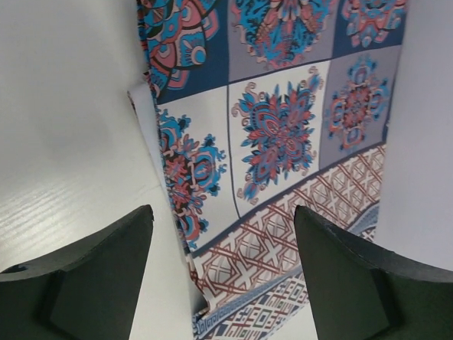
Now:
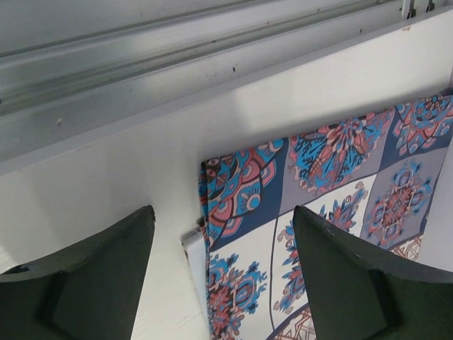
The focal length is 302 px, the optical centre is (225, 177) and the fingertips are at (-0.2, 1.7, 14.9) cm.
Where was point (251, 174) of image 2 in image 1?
[191, 20]
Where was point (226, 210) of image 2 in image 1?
[169, 56]
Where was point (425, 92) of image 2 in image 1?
out of view
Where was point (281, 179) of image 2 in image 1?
[225, 36]
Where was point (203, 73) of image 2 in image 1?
out of view
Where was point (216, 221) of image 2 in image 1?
[159, 66]
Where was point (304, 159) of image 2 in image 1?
[248, 19]
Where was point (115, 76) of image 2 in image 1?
out of view
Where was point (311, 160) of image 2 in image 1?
[256, 22]
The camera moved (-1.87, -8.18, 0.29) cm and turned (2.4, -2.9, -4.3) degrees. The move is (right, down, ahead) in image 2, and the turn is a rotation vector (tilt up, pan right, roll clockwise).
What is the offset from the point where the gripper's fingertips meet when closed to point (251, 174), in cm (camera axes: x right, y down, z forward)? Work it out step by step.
Match in image 1: (191, 20)
Lens distortion: small
Without the rotation = (191, 20) rotated by (-2.4, 2.9, 4.3) degrees = (218, 35)
Shift in y = 35 - 174 = -139 px
Pixels from centre = 35 - 177 = -142 px
Depth = (focal length × move down - pixels from centre × move ahead) / shift = (302 × (-8.18) - (-142) × 0.29) / (-139) = (-2470.36 - (-41.18)) / (-139) = -2429.18 / (-139) = 17.5 cm
Right of the camera = (x - centre x) × depth / focal length = (251 - 225) × 17.5 / 302 = 1.5 cm
Down from the camera = (y - centre y) × depth / focal length = (174 - 177) × 17.5 / 302 = -0.2 cm
From the fingertips = (right, down, depth) - fingertips = (1.5, -0.2, 17.5) - (-0.2, 1.7, 14.9) = (1.7, -1.9, 2.6) cm
Would closing now pinch that exact spot? no
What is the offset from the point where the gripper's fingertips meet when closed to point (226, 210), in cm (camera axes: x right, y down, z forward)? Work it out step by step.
Match in image 1: (169, 56)
Lens distortion: small
Without the rotation = (169, 56) rotated by (-2.4, 2.9, 4.3) degrees = (194, 68)
Shift in y = 68 - 210 = -142 px
Pixels from centre = 68 - 177 = -109 px
Depth = (focal length × move down - pixels from centre × move ahead) / shift = (302 × (-8.18) - (-109) × 0.29) / (-142) = (-2470.36 - (-31.61)) / (-142) = -2438.75 / (-142) = 17.2 cm
Right of the camera = (x - centre x) × depth / focal length = (226 - 225) × 17.2 / 302 = 0.1 cm
Down from the camera = (y - centre y) × depth / focal length = (210 - 177) × 17.2 / 302 = 1.9 cm
From the fingertips = (right, down, depth) - fingertips = (0.1, 1.9, 17.2) - (-0.2, 1.7, 14.9) = (0.3, 0.2, 2.3) cm
Would closing now pinch that exact spot? no
